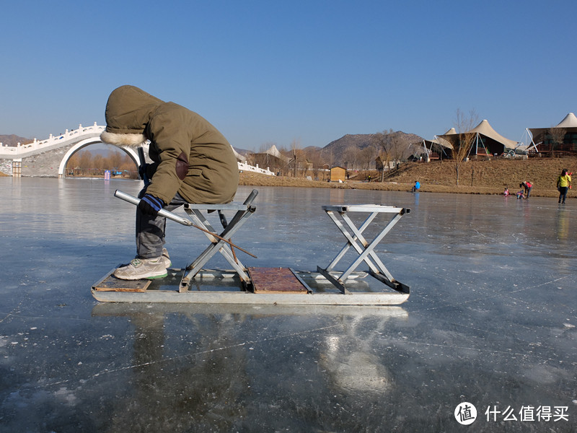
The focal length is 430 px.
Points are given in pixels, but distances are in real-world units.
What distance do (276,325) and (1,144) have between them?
60347 millimetres

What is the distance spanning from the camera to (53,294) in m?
3.30

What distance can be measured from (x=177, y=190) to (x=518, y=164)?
64.7m

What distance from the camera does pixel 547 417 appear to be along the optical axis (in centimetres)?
178

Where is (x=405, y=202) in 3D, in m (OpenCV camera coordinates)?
(5.25, -0.63, 19.31)

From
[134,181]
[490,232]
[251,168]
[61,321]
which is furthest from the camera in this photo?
[251,168]

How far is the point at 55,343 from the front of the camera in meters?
2.36

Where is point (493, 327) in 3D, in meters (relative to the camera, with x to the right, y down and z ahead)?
(1.37, 0.74, 2.88)

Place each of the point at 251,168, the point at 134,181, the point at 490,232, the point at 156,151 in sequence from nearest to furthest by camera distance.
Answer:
the point at 156,151 < the point at 490,232 < the point at 134,181 < the point at 251,168

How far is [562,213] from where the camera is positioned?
582 inches

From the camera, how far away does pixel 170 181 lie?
3041 mm

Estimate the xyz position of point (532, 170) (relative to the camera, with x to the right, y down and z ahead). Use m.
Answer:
(31.17, -5.85, 55.06)

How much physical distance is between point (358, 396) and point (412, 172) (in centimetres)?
6987

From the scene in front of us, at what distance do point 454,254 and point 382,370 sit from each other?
4022 millimetres

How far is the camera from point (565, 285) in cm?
411

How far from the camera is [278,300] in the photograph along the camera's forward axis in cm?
322

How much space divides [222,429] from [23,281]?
9.58ft

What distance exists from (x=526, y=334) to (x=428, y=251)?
3224mm

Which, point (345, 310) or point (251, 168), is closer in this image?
point (345, 310)

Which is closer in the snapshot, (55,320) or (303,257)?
(55,320)

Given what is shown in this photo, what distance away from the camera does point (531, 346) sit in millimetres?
2543

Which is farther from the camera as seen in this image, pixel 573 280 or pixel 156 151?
pixel 573 280

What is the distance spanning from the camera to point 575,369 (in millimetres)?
2248
